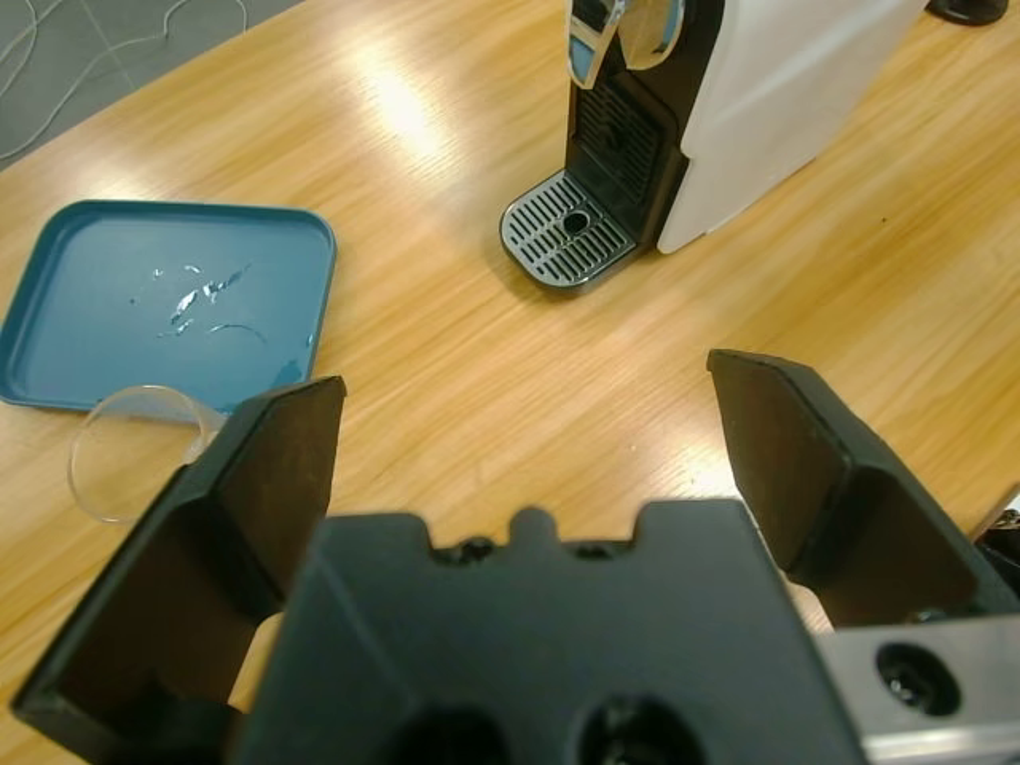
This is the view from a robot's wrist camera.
Prompt: Is the 4.2cm finger gap wide enough to fit the grate @ (558, 231)?
Response: no

Prompt: Depth relative to the camera, the white machine @ (703, 99) vs the grate @ (558, 231): closer or farther?
Response: closer

Prompt: The white machine @ (703, 99) is the goal: which vertical direction on screen gets the blue tray @ (193, 298) there?
Response: up

